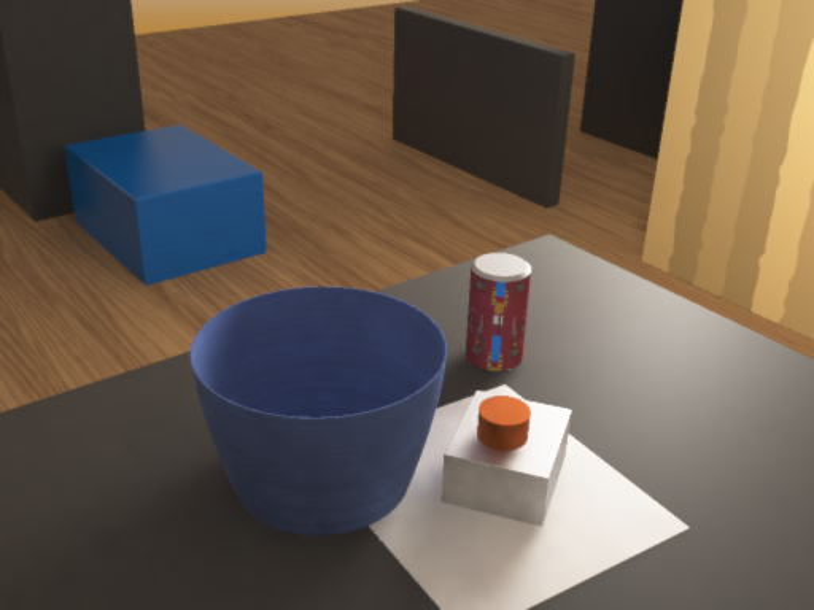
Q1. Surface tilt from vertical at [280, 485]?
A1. 13°

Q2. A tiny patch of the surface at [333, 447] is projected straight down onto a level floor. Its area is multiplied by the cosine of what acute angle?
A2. 82°

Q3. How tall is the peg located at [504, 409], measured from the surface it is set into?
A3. 0.03 m

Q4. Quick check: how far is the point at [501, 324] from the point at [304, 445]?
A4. 0.35 m

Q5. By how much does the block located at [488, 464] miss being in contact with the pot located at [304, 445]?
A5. 0.02 m

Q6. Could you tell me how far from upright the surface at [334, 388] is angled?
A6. 15°

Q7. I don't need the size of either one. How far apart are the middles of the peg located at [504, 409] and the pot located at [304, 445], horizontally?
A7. 0.17 m

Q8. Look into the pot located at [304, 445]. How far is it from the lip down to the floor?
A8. 0.14 m

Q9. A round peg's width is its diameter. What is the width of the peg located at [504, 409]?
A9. 0.05 m

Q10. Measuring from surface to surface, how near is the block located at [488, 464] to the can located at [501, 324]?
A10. 0.12 m

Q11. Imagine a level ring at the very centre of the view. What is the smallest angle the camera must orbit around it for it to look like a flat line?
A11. 28°

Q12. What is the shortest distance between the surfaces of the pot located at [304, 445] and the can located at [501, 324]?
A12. 0.14 m

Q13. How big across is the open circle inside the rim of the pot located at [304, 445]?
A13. 0.22 m

